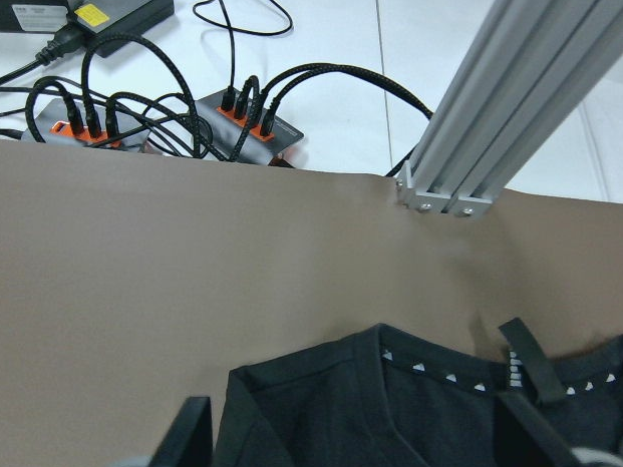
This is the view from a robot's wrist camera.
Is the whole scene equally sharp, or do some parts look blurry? Most of the scene is reasonably clear, but the dark shapes at the bottom edge look blurry.
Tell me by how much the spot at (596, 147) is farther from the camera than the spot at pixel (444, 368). Approximately 22.7 centimeters
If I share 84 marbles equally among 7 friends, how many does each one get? 12 marbles
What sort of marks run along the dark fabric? A row of small white triangles
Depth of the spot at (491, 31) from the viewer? Approximately 22.8 centimeters
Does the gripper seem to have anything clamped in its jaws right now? No, nothing appears to be clamped between its jaws.
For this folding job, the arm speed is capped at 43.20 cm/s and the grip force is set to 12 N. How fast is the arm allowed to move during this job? The arm may move at up to 43.20 cm/s.
